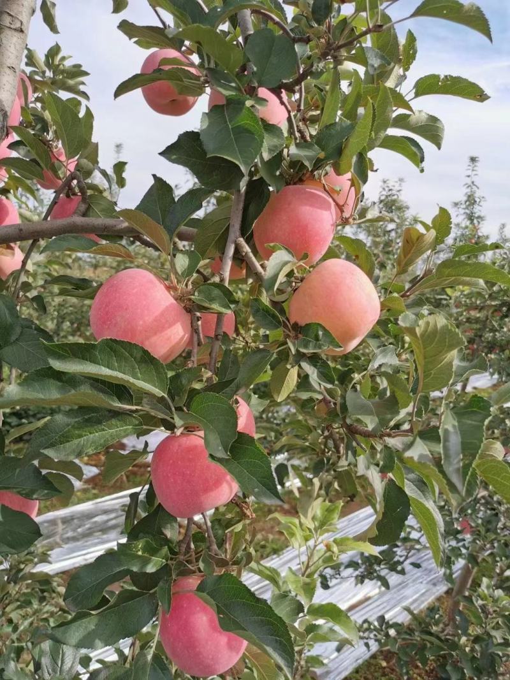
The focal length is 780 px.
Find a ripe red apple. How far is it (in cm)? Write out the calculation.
Pixel: (141, 314)
Endpoints: (99, 290), (189, 341)
Apparent size = sqrt((189 - 99)^2 + (341 - 290)^2) = 103 px
Real size: about 8.6 cm
Depth = focal length * real size / apparent size = 780 * 8.6 / 103 = 65.1 cm
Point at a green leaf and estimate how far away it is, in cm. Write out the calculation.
Pixel: (111, 363)
Endpoints: (44, 348), (166, 376)
Apparent size = sqrt((166 - 44)^2 + (376 - 348)^2) = 125 px
Real size: about 9.2 cm
Depth = focal length * real size / apparent size = 780 * 9.2 / 125 = 57.4 cm
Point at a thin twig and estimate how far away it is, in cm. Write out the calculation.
Pixel: (226, 275)
Endpoints: (209, 384), (240, 191)
Apparent size = sqrt((240 - 209)^2 + (384 - 191)^2) = 195 px
Real size: about 16.9 cm
Depth = focal length * real size / apparent size = 780 * 16.9 / 195 = 67.6 cm
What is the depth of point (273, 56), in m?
0.673
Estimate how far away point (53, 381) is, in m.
0.577
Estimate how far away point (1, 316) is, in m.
0.721
